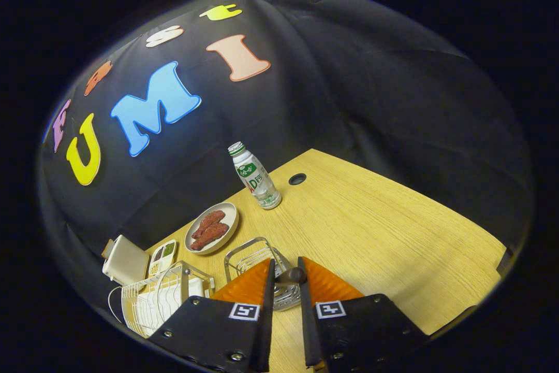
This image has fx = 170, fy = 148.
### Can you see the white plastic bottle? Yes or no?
Yes.

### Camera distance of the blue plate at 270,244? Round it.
I can't tell, because I don't see any blue plate.

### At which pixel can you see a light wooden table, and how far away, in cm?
385,233, 22 cm

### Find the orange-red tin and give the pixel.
I don't see any orange-red tin in this image.

